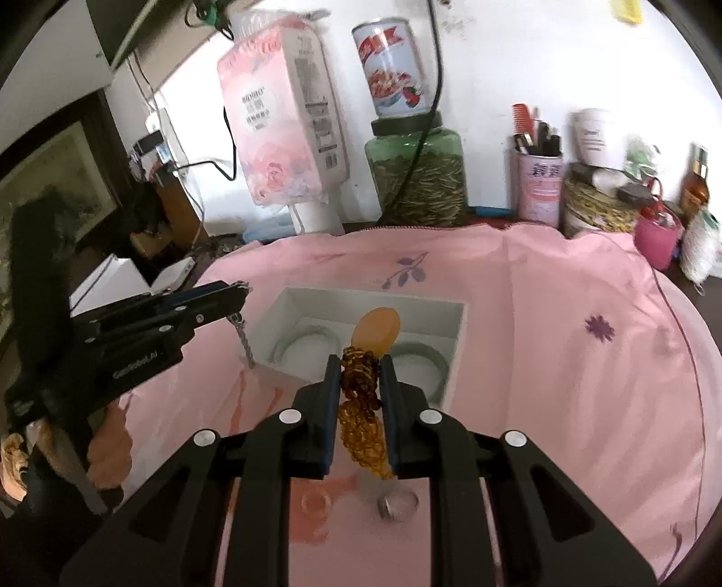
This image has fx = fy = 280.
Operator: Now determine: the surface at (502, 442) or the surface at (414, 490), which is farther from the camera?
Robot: The surface at (414, 490).
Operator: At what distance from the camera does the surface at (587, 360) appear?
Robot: 172 mm.
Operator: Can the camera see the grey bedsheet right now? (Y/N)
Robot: N.
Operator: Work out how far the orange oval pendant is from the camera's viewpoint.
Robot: 130 mm.
